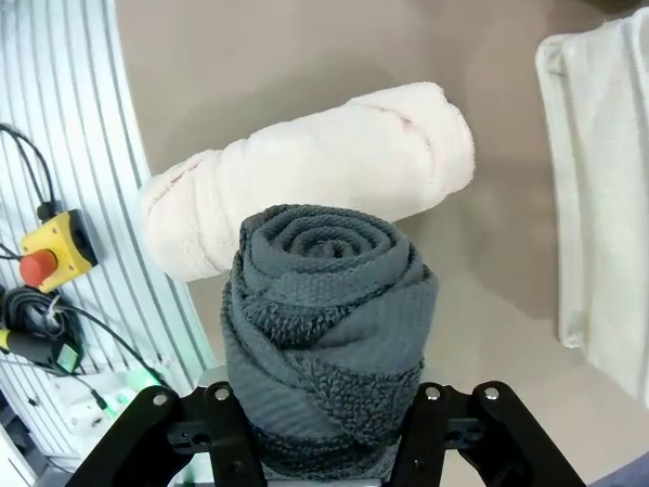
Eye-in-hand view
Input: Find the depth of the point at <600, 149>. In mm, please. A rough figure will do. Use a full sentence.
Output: From the viewpoint of this photo, the point at <600, 149> is 209 millimetres away.
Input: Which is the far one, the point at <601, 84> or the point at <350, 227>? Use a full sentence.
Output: Checking the point at <601, 84> against the point at <350, 227>, the farther from the camera turns out to be the point at <601, 84>.
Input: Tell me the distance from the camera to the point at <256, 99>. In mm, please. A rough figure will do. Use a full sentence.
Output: In camera coordinates, the point at <256, 99> has a depth of 271 millimetres.
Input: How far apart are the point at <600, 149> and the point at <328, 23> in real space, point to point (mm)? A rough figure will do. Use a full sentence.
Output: The actual distance between the point at <600, 149> and the point at <328, 23> is close to 209 millimetres.
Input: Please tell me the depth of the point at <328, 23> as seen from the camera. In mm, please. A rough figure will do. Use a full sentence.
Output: The range from the camera to the point at <328, 23> is 256 millimetres.
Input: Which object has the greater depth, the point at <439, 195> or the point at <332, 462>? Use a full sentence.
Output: As for the point at <439, 195> and the point at <332, 462>, the farther away is the point at <439, 195>.
